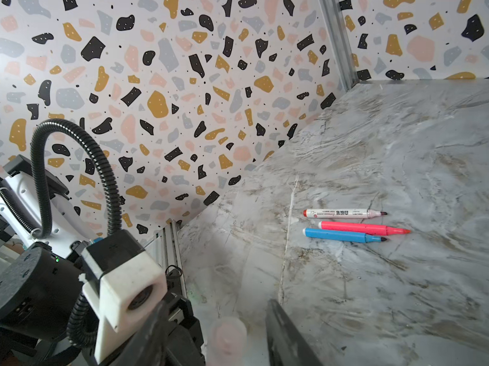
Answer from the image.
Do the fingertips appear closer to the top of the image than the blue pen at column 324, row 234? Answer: No.
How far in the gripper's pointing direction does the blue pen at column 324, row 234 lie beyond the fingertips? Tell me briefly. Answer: 23.3 cm forward.
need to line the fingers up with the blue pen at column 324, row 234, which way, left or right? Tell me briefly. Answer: Right, as far as I can tell.
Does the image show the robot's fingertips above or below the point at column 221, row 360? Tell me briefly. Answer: The robot's fingertips appear above the point at column 221, row 360 in the image.
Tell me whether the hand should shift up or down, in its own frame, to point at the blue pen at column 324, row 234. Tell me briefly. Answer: Shift down.
